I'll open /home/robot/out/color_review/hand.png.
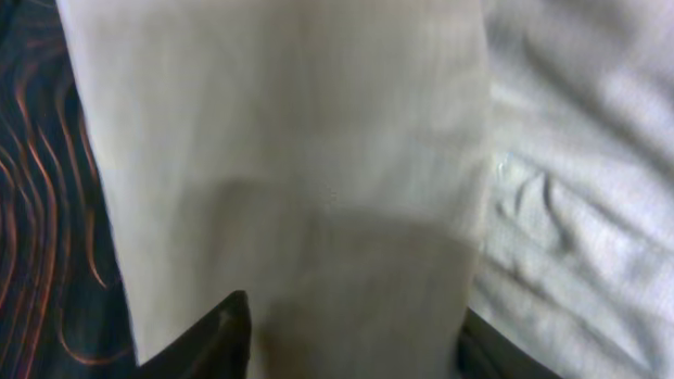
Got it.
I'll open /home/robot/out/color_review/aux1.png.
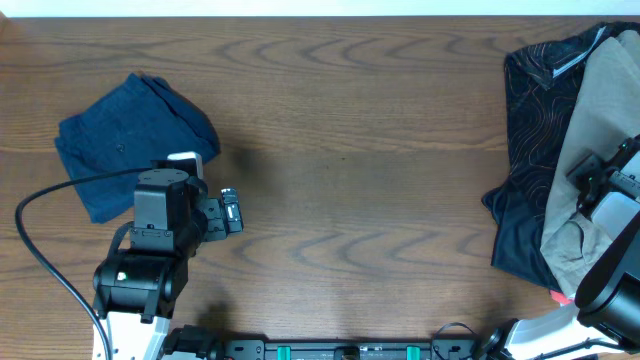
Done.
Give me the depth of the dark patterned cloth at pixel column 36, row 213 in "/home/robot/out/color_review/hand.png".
14.5 cm.
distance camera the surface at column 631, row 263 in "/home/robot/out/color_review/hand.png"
9.0 cm or so.
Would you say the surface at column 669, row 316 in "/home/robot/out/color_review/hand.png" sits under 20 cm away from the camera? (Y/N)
Y
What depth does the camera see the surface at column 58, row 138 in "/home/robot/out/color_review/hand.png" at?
Approximately 15.6 cm.
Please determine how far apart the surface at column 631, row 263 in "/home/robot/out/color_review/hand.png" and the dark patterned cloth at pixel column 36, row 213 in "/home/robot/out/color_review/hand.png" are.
Straight line: 20.9 cm.
